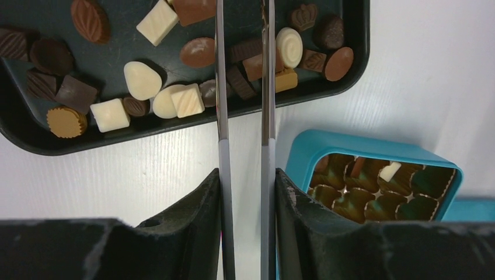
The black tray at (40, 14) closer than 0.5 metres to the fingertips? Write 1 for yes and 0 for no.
1
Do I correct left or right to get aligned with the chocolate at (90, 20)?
Left.
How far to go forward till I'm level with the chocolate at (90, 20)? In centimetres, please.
12.6 centimetres.
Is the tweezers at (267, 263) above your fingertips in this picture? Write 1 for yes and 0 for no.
0.
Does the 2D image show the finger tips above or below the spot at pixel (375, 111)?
Below.
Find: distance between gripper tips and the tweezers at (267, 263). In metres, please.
0.052 metres.
